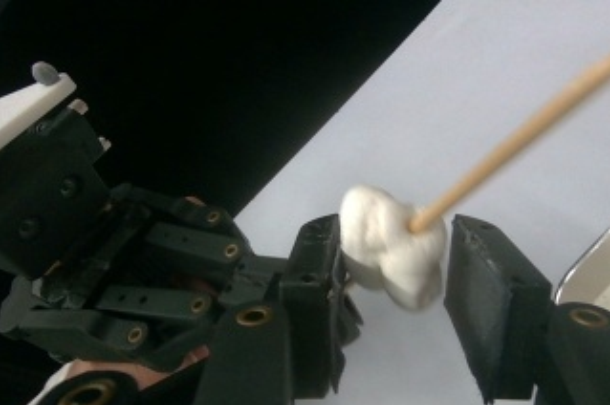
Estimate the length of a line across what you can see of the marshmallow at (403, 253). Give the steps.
Actual size ~ 2.9 cm
Edges: (341, 223), (440, 272)
Size in the image = sqrt((440 - 341)**2 + (272 - 223)**2) = 110 px
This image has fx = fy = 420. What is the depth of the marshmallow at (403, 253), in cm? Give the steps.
Distance = focal length * actual size / size in the image = 420 * 2.9 / 110 = 11.1 cm
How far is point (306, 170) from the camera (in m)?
0.403
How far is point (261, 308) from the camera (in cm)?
7.2
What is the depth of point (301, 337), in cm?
7.7
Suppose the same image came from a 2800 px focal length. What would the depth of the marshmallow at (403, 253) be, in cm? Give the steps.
Distance = focal length * actual size / size in the image = 2800 * 2.9 / 110 = 73.8 cm
